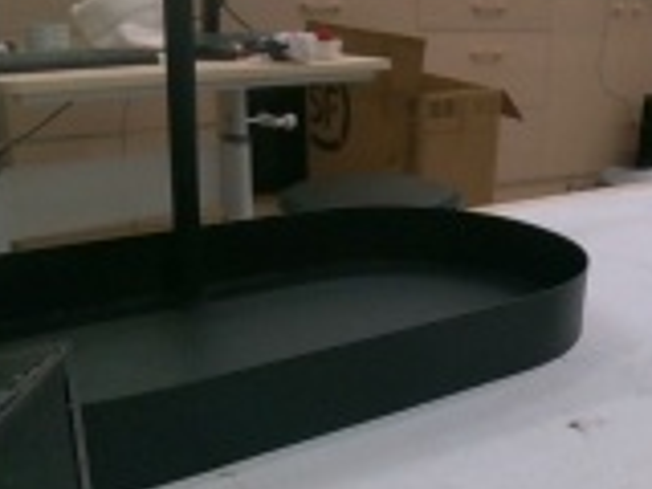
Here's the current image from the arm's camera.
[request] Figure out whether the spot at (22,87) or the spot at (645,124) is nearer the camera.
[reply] The spot at (22,87).
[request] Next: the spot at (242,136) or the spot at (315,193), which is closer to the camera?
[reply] The spot at (315,193).
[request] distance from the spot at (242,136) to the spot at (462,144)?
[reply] Approximately 0.65 m.
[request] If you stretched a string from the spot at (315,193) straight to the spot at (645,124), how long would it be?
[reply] Approximately 2.30 m.
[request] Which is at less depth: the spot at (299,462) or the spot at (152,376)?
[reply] The spot at (299,462).
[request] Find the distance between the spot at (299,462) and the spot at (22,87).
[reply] Approximately 1.26 m.
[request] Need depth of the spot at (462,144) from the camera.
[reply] Approximately 2.39 m.
